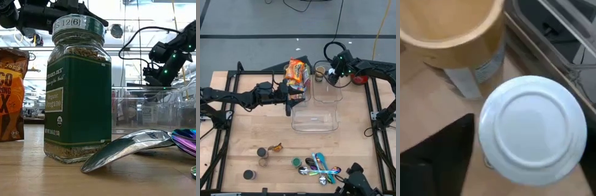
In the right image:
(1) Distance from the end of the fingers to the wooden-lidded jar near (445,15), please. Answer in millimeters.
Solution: 68
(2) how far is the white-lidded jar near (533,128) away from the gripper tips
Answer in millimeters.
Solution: 24
